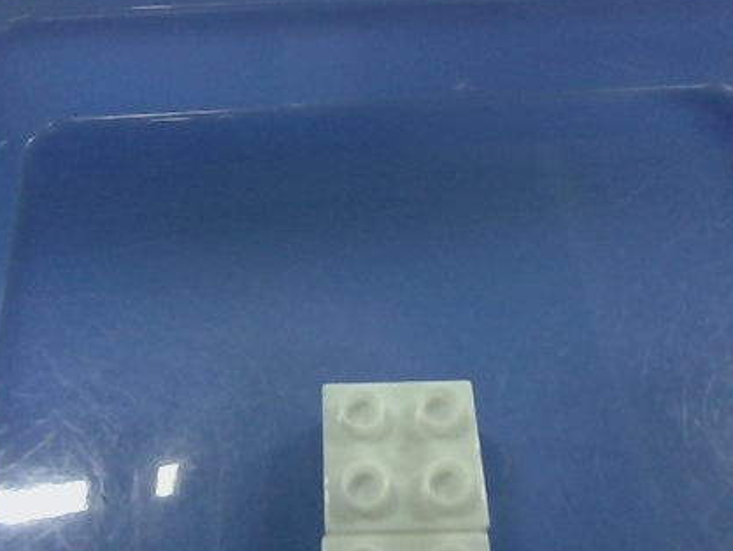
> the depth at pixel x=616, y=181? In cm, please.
about 23.5 cm
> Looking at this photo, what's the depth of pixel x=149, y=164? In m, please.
about 0.232 m
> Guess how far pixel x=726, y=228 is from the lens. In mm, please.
about 227 mm
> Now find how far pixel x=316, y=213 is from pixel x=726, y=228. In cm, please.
about 11.3 cm
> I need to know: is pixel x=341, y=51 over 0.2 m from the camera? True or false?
true
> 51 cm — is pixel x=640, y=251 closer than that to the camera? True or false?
true
